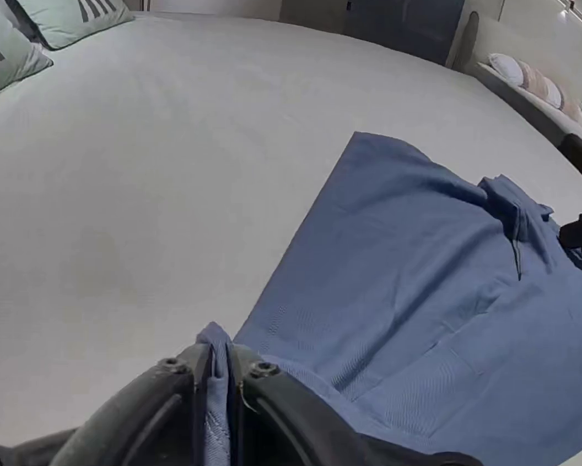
**Estimate the distance that separates the surface at [215, 70] and the surface at [93, 348]. In millimetres, please.**
Roughly 491 mm.

**Please tell me the depth of the surface at [148, 164] as seen from the camera. In millimetres, please.**
Roughly 274 mm from the viewpoint.

**Is it the surface at [153, 396] or the surface at [270, 155] that's farther from the camera?**
It would be the surface at [270, 155].

**Okay, the surface at [217, 207] versus the surface at [93, 348]: which one's closer to the camera?**
Looks like the surface at [93, 348].

**distance camera the surface at [408, 118]
In millimetres, please.**
Depth: 509 mm.

**Are the camera and the surface at [215, 70] separated by more than 200 mm?**
Yes

**Roughly how far is the surface at [408, 118] from the surface at [270, 155] in the actual scene? In millimetres, please.**
Just about 318 mm.

